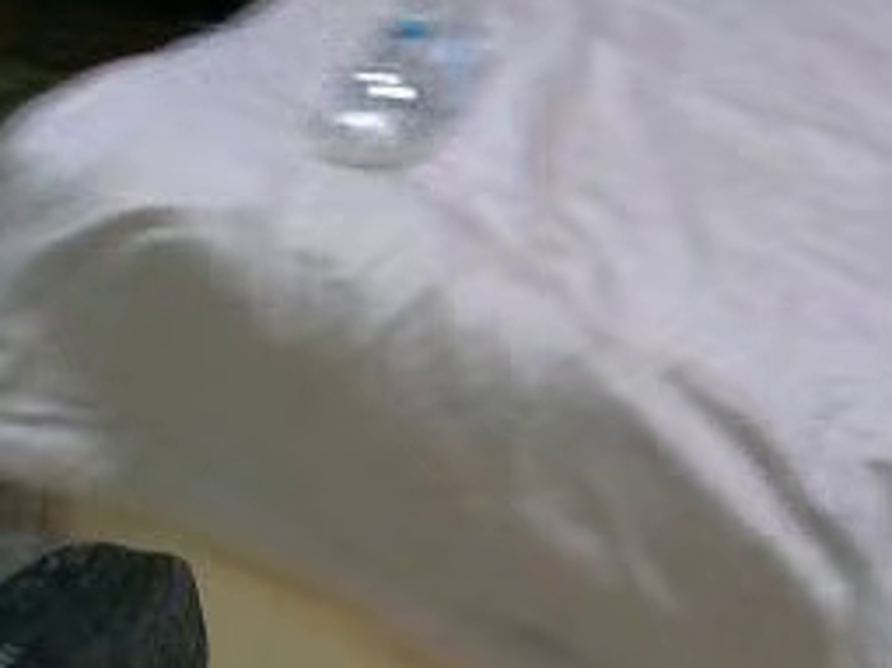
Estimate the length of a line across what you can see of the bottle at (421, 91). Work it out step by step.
Real span ≈ 6.0 cm
Endpoints: (368, 50), (454, 116)
Span in the image = √((454 − 368)² + (116 − 50)²) = 108 px
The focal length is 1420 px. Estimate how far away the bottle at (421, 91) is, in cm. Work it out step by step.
Depth = focal length × real span / span in the image = 1420 × 6.0 / 108 = 78.9 cm
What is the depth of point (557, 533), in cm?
66.9
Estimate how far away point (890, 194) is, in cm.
80.0
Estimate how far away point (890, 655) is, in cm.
60.8
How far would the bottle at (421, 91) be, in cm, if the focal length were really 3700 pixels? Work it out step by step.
Depth = focal length × real span / span in the image = 3700 × 6.0 / 108 = 205.6 cm
